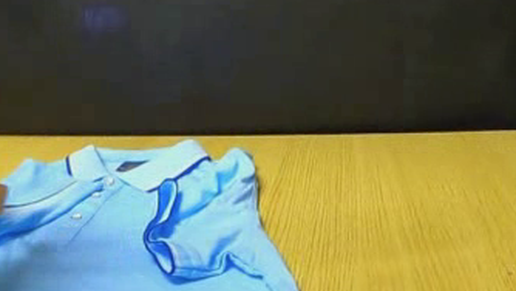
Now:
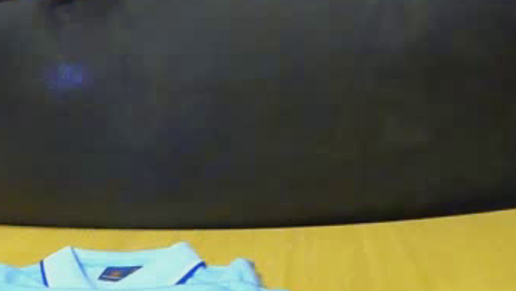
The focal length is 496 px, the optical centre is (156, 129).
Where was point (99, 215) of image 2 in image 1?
[122, 124]
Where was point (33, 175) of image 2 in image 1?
[63, 88]
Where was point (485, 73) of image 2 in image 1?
[471, 2]
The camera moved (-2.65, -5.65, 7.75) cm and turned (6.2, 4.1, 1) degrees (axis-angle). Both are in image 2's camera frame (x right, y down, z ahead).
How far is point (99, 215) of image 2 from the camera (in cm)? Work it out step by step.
In image 1: (122, 124)
Lens distortion: too large to triangulate
Estimated depth ≈ 62.5 cm
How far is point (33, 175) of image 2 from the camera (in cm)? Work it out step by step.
In image 1: (63, 88)
Lens distortion: too large to triangulate
Estimated depth ≈ 62.5 cm
